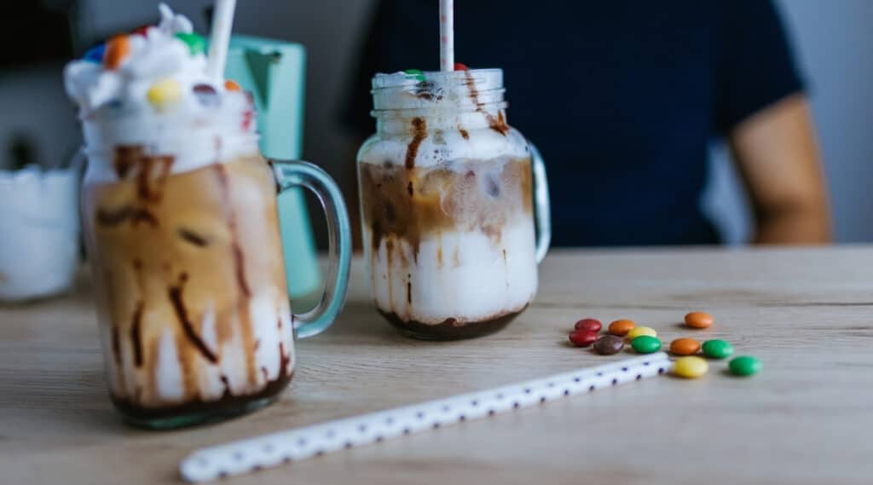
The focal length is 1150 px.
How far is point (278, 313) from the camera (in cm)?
45.1
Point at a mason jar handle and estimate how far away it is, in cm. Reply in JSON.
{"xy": [334, 238], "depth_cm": 49.8}
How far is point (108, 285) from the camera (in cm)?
42.9
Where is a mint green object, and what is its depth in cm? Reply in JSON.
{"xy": [280, 141], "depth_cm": 62.0}
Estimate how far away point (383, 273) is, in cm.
51.5
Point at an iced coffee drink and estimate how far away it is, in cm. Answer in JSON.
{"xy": [180, 230], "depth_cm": 42.3}
